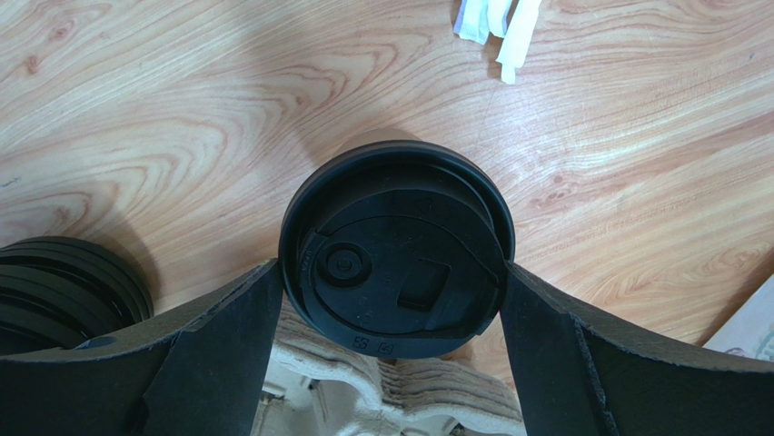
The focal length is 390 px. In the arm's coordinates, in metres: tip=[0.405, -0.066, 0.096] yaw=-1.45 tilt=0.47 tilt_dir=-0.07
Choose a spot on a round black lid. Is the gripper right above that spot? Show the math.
Round black lid: at (396, 238)
Going straight down, the gripper lands at: (390, 269)
Error right in the image ≈ 0.000 m
Error up in the image ≈ 0.020 m
Image right, in the arm's axes = (cos(yaw), sin(yaw)) = (cos(-1.45), sin(-1.45)) = (0.121, -0.993)
Image up, in the arm's axes = (-sin(yaw), cos(yaw)) = (0.993, 0.121)
Move = error right * image right + error up * image up = 0.000 * (0.121, -0.993) + 0.020 * (0.993, 0.121) = (0.020, 0.002) m
New position = tip + move = (0.405, -0.066) + (0.020, 0.002) = (0.425, -0.064) m
Length of the move = sqrt(0.020^2 + 0.002^2) = 0.02010 m
Lined up (within 0.02 m)? 0.02010 >= 0.02, so no
